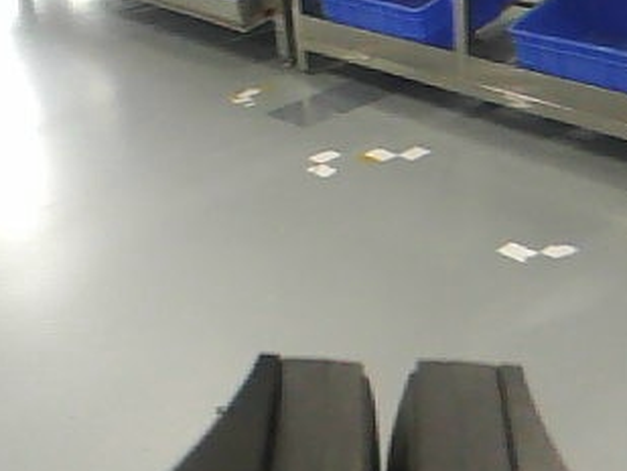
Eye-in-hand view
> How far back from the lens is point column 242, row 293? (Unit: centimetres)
Roughly 182.2 centimetres from the viewpoint.
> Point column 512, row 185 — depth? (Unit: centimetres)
It's 209.7 centimetres away.
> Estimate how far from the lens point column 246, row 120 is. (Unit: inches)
Point column 246, row 120 sits about 100.6 inches away.
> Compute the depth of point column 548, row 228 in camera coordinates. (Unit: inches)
Roughly 75.7 inches from the viewpoint.
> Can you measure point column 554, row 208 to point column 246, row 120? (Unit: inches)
About 35.1 inches, straight-line.
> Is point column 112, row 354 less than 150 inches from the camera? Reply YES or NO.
YES
